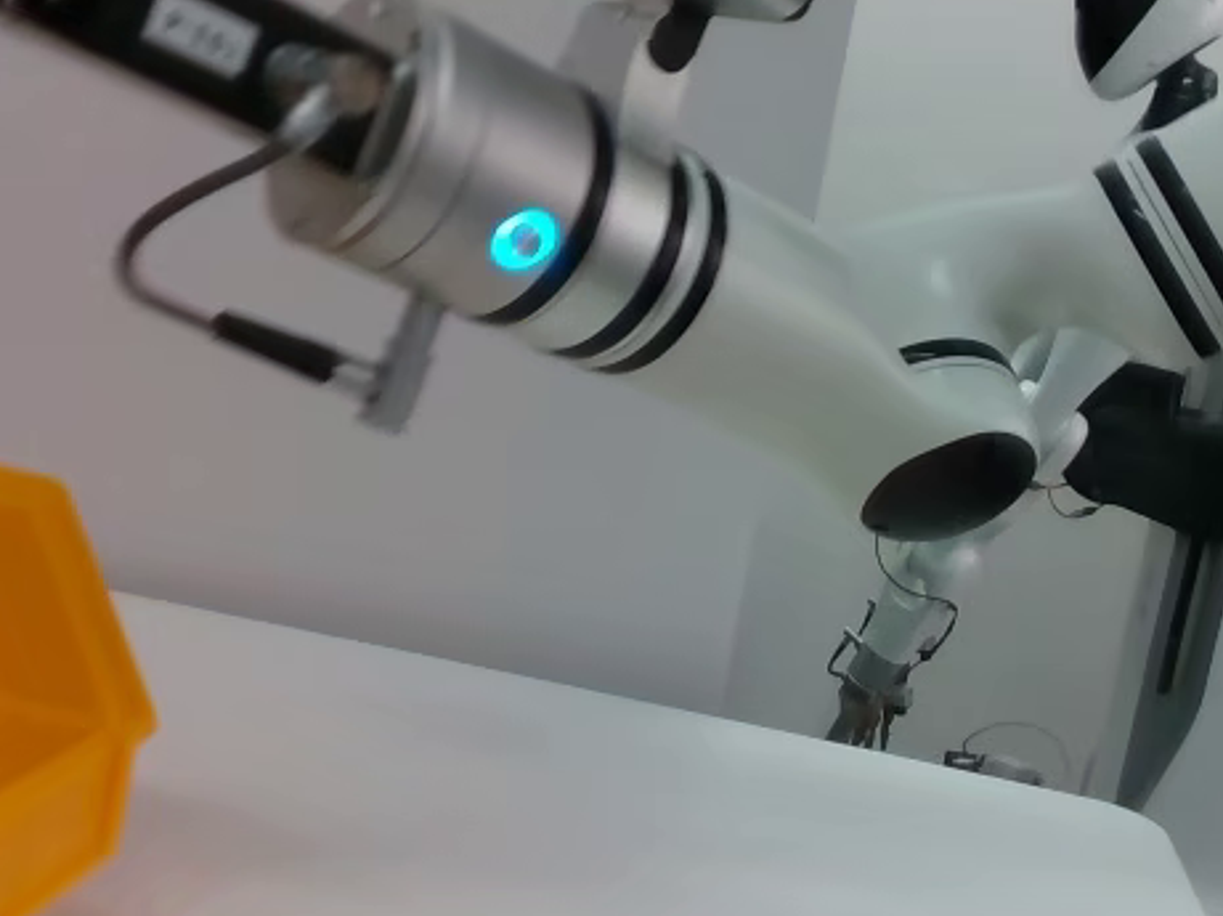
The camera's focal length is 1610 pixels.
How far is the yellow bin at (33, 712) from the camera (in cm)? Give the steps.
Real span ≈ 11.2 cm
Edge pixels: (33, 476), (33, 912)
Span in the image = 912 - 476 = 436 px
Distance from the camera = focal length · real span / span in the image = 1610 · 11.2 / 436 = 41.4 cm
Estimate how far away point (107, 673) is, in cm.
43.5
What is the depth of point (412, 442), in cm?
78.2
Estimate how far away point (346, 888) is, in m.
0.501
